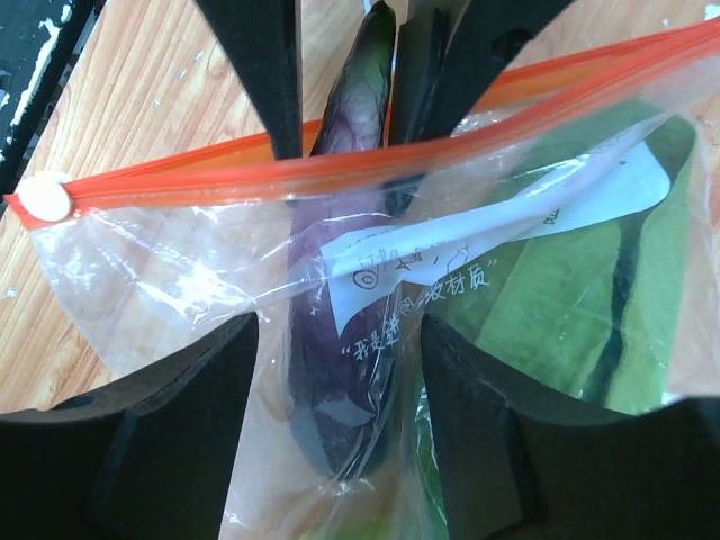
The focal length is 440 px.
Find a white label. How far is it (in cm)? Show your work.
Location: (596, 190)
Edges: (330, 289), (653, 156)
Apparent size = sqrt((653 - 330)^2 + (289 - 156)^2) = 349 px
Real size ≈ 12.0 cm
Distance from the camera = focal length * real size / apparent size = 440 * 12.0 / 349 = 15.1 cm
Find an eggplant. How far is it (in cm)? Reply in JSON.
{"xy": [339, 374], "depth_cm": 14.0}
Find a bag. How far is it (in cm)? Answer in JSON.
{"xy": [554, 235], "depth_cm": 14.8}
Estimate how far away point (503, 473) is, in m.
0.072
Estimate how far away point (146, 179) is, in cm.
17.8
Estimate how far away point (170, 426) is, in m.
0.082
